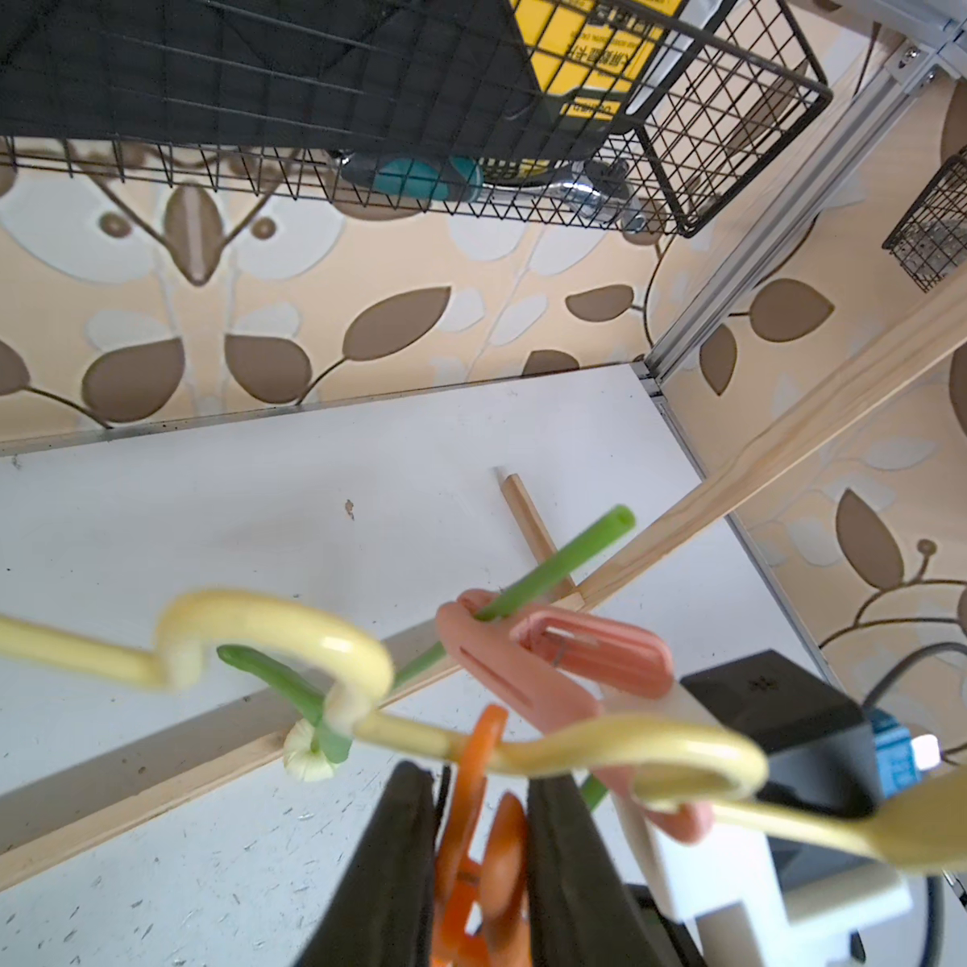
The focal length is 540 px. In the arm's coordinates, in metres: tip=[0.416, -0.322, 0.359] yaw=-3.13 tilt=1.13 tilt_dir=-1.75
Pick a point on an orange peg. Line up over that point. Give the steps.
Orange peg: at (493, 856)
Where the gripper would land: (291, 865)
Gap right in the image: about -0.006 m, after correcting for the viewing angle (in raw pixels, the point is right of the landing spot)
Gap up in the image: about -0.011 m
Image right, in the arm's axes = (cos(yaw), sin(yaw)) = (cos(-3.13), sin(-3.13)) = (-1.000, -0.012)
Image up, in the arm's axes = (-sin(yaw), cos(yaw)) = (0.012, -1.000)
Move = gap right * image right + gap up * image up = -0.006 * (-1.000, -0.012) + (-0.011) * (0.012, -1.000) = (0.006, 0.011) m
Target = tip + move = (0.416, -0.322) + (0.006, 0.011) = (0.422, -0.311) m
Distance to move = sqrt(0.006^2 + 0.011^2) = 0.013 m
Lined up to begin with (within 0.02 m)? 0.013 < 0.02, so yes
